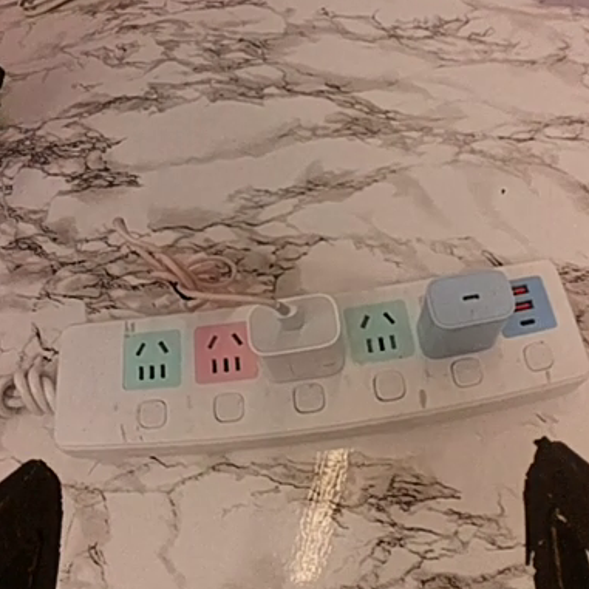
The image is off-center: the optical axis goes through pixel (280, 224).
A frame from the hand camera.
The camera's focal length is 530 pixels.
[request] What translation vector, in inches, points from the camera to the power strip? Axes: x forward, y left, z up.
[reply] (10.9, 2.6, -3.4)
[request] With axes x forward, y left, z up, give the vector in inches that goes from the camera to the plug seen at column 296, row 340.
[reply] (9.4, -0.3, -2.1)
